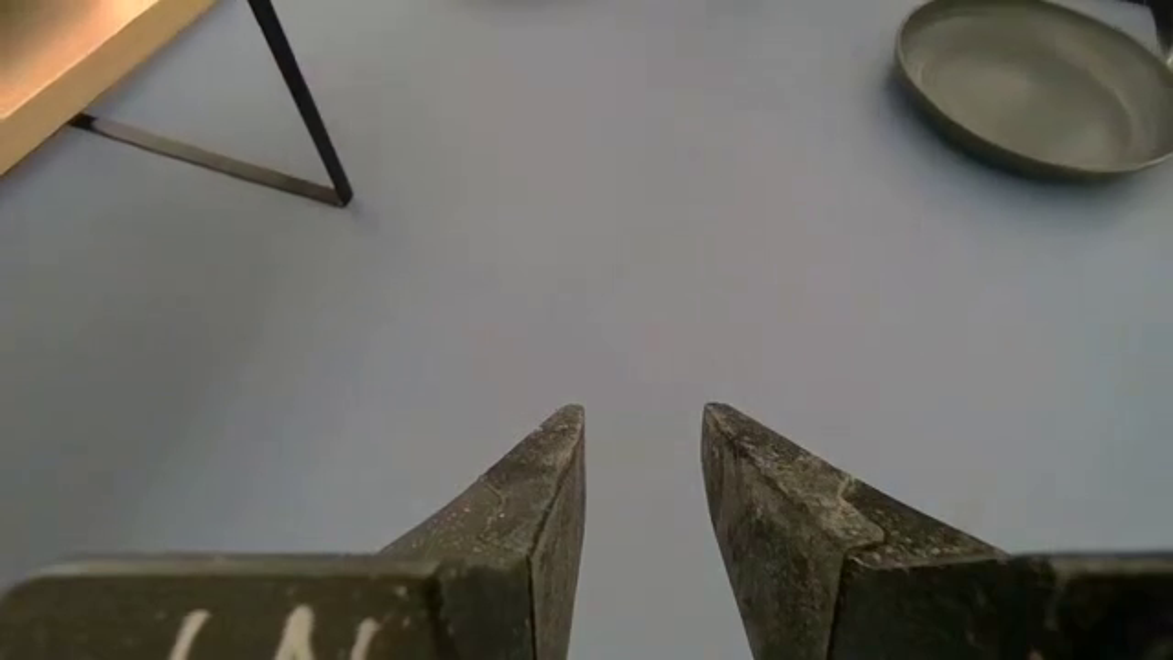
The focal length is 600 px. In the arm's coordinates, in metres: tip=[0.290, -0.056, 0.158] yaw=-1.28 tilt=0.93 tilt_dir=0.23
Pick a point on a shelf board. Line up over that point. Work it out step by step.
Shelf board: pixel (76, 43)
Spot straight below the gripper: (583, 595)
Error right in the image ≈ -0.177 m
Error up in the image ≈ 0.141 m
Image right, in the arm's axes = (cos(yaw), sin(yaw)) = (cos(-1.28), sin(-1.28)) = (0.287, -0.958)
Image up, in the arm's axes = (-sin(yaw), cos(yaw)) = (0.958, 0.287)
Move = error right × image right + error up × image up = -0.177 × (0.287, -0.958) + 0.141 × (0.958, 0.287) = (0.084, 0.210) m
New position = tip + move = (0.290, -0.056) + (0.084, 0.210) = (0.374, 0.154) m
Length of the move = √(0.084² + 0.210²) = 0.226 m
Lined up before the move (within 0.02 m)? 0.226 ≥ 0.02, so no
